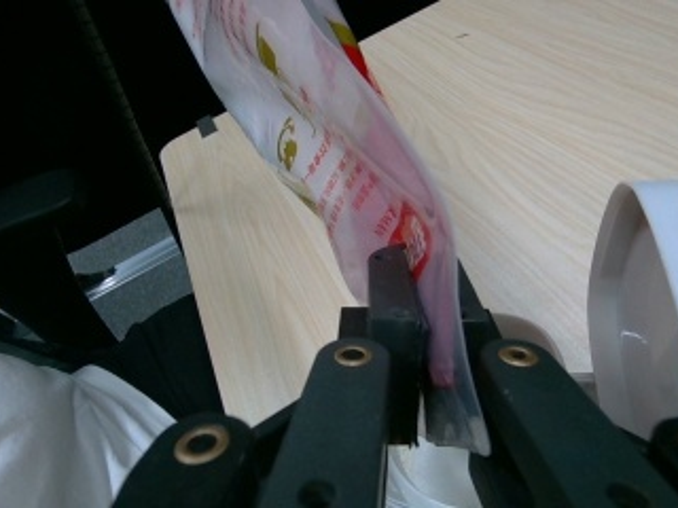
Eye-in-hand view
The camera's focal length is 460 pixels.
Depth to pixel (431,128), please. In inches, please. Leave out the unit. 17.1
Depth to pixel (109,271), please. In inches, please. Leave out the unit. 56.9
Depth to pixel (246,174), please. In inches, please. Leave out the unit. 19.0
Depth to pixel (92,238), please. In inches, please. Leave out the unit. 50.6
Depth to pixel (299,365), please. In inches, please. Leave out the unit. 12.4
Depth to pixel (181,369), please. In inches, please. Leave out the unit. 17.0
